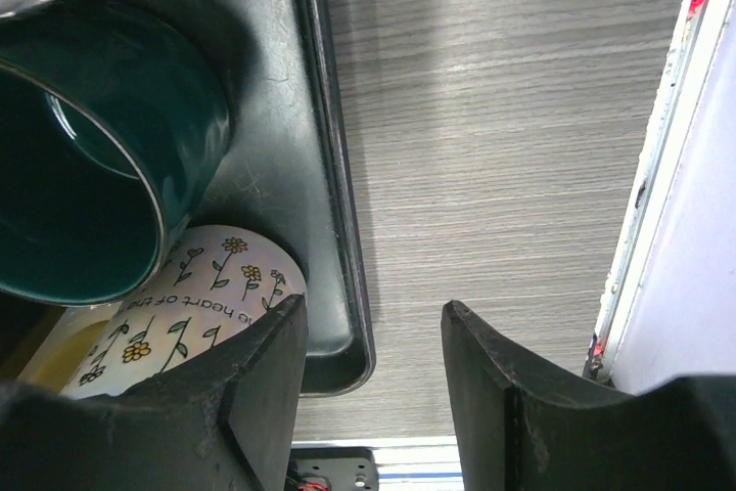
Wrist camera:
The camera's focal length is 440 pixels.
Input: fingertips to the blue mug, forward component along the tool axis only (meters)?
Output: 0.068 meters.
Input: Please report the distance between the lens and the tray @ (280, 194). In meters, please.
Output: 0.226 meters.
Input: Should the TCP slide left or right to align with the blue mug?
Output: Left.
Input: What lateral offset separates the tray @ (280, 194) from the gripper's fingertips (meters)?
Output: Left by 0.049 meters.
